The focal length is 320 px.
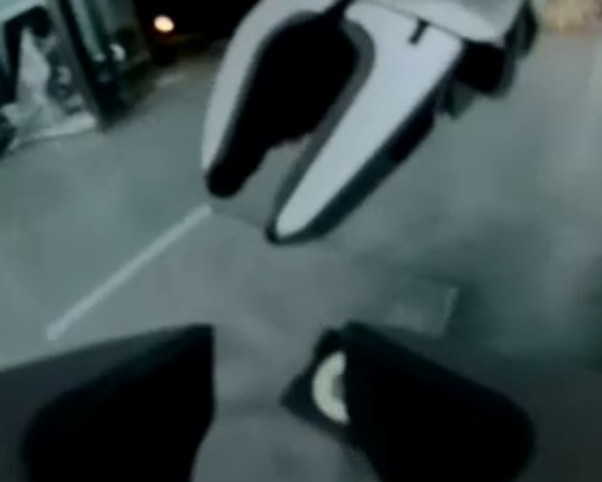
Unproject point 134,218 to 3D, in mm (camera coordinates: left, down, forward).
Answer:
(290, -31, 524)

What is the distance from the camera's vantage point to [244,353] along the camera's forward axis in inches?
12.50

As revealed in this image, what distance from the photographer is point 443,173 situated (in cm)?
47.2

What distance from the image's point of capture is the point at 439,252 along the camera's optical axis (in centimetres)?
36.9

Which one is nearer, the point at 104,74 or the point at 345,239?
the point at 345,239

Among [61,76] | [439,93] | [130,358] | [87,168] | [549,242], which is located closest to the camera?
[130,358]

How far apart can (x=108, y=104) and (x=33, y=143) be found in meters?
0.456

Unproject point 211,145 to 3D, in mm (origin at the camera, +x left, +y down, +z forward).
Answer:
(39, -42, 135)

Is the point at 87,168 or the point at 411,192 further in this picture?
the point at 87,168

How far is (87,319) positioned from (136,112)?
3.077 ft

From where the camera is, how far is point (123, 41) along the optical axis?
3.698 ft

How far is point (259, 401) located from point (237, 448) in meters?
0.044

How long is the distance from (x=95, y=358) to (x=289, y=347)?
264 mm

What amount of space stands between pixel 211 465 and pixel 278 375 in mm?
96

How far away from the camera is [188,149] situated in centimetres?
70.7

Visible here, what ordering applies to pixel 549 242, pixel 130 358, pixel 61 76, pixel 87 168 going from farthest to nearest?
pixel 61 76
pixel 87 168
pixel 549 242
pixel 130 358

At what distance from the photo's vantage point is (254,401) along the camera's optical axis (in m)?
0.282

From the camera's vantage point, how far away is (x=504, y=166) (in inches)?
17.83

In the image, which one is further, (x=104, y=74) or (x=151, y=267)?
(x=104, y=74)

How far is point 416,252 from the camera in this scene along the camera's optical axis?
1.234 ft

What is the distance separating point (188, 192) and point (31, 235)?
1.165 feet

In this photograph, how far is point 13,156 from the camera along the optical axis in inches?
39.61

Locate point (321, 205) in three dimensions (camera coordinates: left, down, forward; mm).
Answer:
(-7, -12, 112)
